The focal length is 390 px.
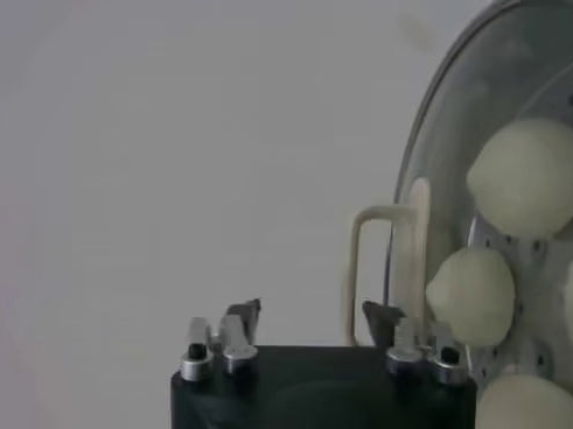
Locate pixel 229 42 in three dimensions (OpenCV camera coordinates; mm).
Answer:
(-85, -256, 573)

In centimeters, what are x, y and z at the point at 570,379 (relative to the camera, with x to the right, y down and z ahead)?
(16.4, 9.6, 21.5)

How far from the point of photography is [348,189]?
549 mm

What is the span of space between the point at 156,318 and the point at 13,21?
0.483 metres

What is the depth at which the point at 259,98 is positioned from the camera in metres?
0.565

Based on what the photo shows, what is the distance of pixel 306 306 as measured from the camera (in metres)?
0.531

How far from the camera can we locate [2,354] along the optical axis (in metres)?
0.524

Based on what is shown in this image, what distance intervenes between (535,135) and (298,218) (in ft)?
1.170

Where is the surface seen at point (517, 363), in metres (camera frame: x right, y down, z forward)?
(0.157, 0.101, 0.253)

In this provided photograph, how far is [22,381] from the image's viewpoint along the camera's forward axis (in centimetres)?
52.1

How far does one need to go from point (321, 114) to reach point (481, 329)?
0.388 meters

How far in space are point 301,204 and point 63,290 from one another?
350mm

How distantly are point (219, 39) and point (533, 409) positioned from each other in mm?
573

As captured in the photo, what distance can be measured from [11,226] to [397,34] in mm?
620

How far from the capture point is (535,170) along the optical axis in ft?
0.686

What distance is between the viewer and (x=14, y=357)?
1.718 feet

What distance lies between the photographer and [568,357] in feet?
0.713

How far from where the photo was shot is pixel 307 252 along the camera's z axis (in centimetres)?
53.9
